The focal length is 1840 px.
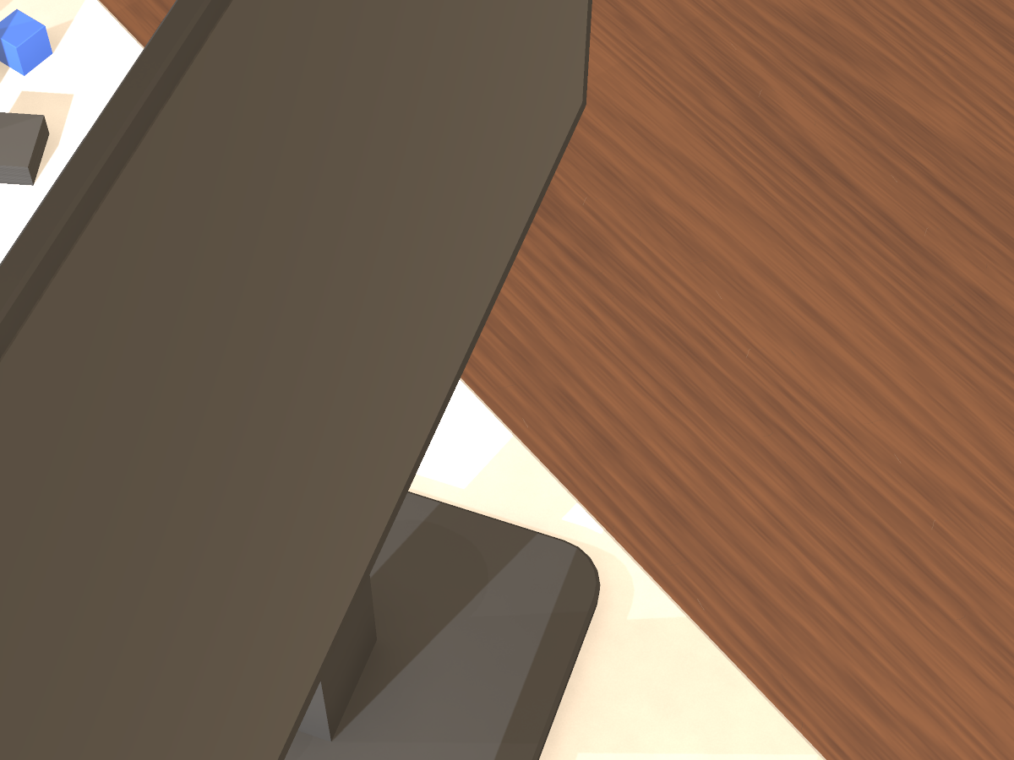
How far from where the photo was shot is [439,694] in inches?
33.50

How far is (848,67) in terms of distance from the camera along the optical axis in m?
2.052

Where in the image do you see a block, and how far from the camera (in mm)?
[23, 42], 1075 mm

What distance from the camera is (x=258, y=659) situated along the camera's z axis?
0.650m

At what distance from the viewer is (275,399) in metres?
0.585

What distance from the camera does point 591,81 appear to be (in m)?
2.037

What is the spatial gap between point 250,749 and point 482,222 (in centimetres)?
24.6

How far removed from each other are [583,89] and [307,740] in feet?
1.122

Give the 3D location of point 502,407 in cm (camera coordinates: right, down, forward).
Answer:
(-0.4, 2.7, 178.4)

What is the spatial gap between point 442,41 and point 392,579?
32.1cm

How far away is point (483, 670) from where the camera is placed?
0.858 meters

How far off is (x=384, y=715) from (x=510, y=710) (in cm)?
5.8

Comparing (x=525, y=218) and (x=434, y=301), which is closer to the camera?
(x=434, y=301)

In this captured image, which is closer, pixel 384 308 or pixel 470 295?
pixel 384 308

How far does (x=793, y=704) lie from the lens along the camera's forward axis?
5.266 feet

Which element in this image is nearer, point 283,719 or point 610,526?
point 283,719

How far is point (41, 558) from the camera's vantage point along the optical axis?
1.464 feet

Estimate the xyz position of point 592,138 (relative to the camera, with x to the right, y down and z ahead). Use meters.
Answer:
(0.092, -0.260, 1.988)
